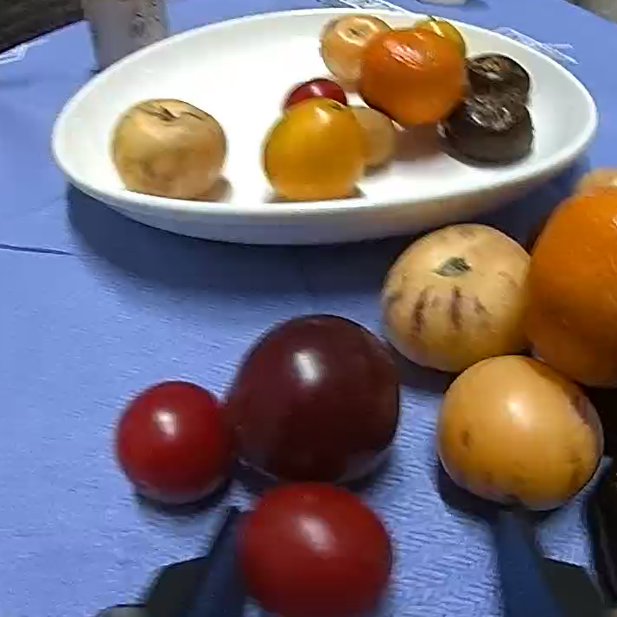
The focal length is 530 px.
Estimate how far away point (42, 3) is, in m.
0.85
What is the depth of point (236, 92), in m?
0.27
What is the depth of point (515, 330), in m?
0.13
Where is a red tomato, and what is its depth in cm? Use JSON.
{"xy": [314, 552], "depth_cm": 9.8}
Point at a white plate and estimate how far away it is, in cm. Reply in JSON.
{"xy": [237, 69], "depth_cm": 28.0}
